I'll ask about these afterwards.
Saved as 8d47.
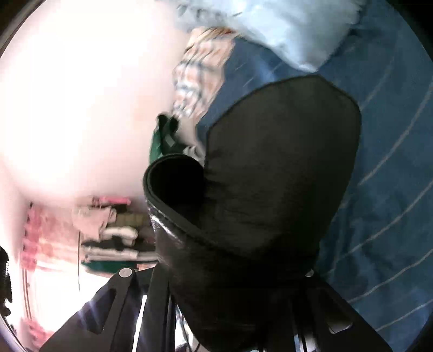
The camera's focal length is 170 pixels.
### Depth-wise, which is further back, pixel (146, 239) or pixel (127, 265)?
pixel (146, 239)

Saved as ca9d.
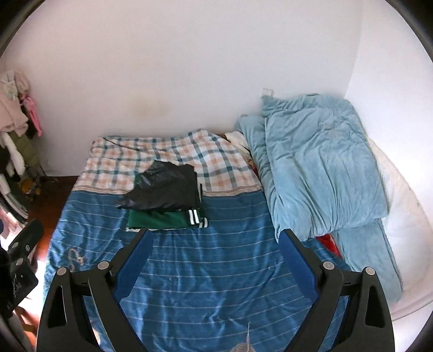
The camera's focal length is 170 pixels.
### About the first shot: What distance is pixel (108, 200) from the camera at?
around 1.84 m

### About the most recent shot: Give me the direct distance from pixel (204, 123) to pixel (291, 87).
around 0.68 m

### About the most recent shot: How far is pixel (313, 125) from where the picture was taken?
around 0.87 m

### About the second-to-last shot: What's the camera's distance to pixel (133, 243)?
around 1.75 m

